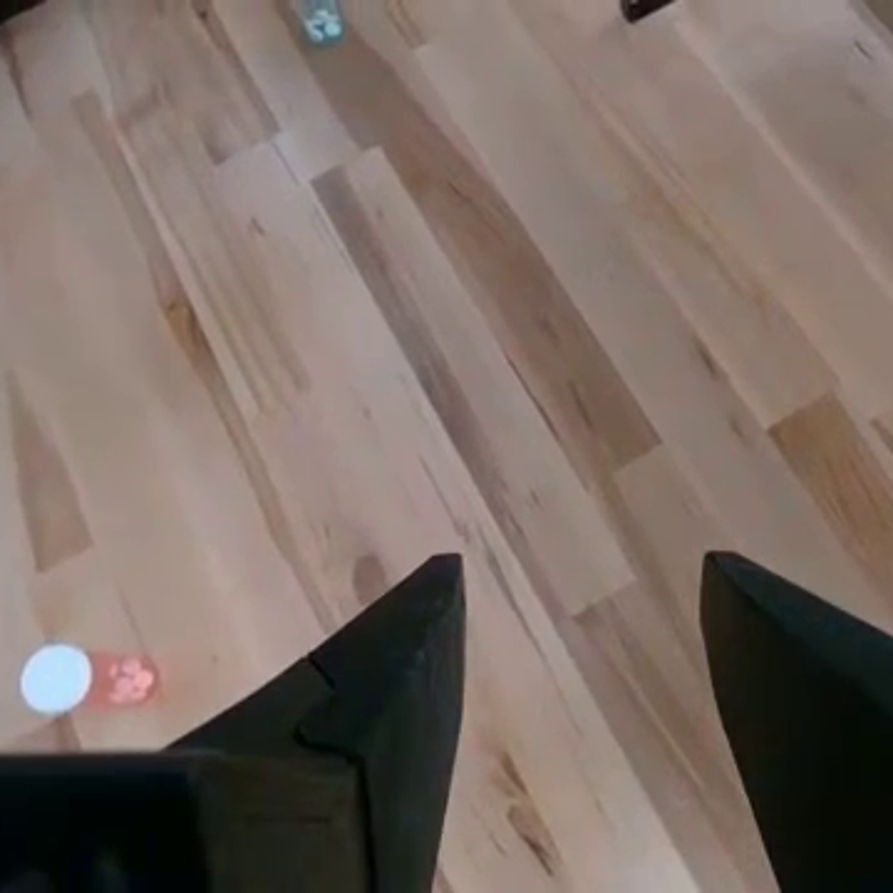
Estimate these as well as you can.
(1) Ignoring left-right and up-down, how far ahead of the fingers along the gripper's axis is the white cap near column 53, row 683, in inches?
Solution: 6.5 inches.
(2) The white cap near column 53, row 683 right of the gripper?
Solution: No.
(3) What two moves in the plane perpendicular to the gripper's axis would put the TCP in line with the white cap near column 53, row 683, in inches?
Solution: Left: 7.7 inches and down: 5.6 inches.
